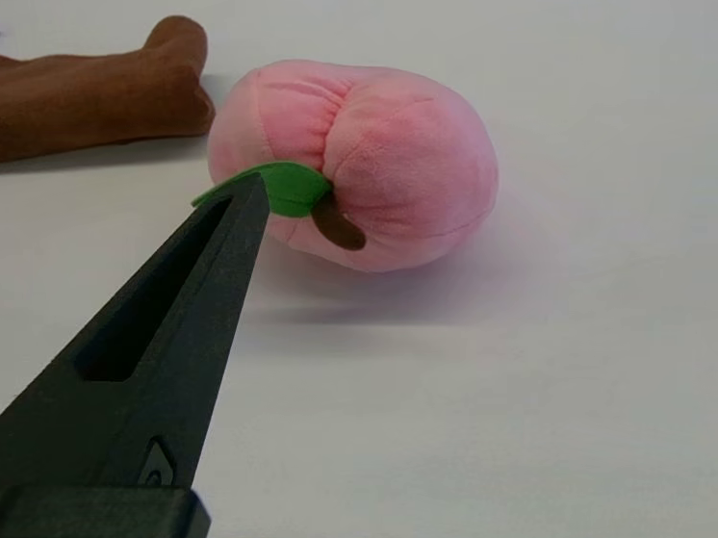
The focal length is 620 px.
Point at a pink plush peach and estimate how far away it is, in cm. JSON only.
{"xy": [366, 122], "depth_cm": 21.5}
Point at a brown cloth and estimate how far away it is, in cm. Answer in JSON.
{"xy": [58, 103], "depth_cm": 32.2}
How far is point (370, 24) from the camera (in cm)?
48.1
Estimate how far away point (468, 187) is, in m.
0.231
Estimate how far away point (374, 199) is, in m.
0.216
